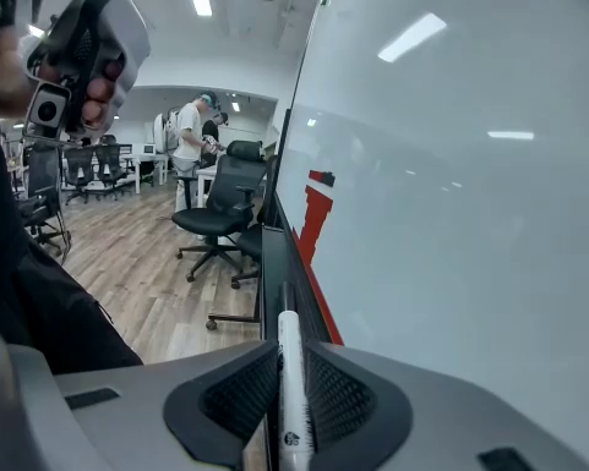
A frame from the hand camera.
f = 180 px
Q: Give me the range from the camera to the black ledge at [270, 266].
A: 234mm
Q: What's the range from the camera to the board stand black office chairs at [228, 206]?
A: 1557mm
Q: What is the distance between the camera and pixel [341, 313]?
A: 124mm
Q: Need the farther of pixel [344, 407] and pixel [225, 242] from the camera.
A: pixel [225, 242]
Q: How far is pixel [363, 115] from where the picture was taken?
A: 142mm
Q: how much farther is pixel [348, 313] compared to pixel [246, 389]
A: 49mm
